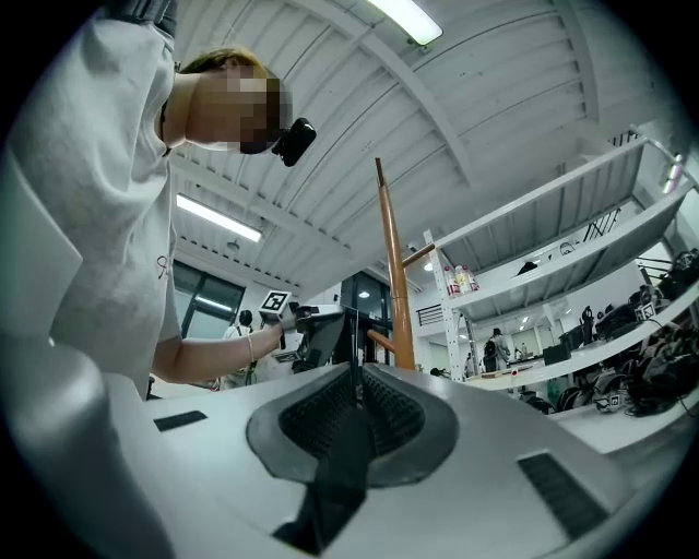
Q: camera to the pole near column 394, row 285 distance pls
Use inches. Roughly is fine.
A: 12
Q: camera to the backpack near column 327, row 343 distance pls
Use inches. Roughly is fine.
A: 13
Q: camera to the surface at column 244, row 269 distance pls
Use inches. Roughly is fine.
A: 126
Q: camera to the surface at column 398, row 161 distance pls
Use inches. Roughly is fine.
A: 58
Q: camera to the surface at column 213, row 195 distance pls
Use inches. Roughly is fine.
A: 70
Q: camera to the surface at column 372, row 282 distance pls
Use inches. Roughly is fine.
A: 266
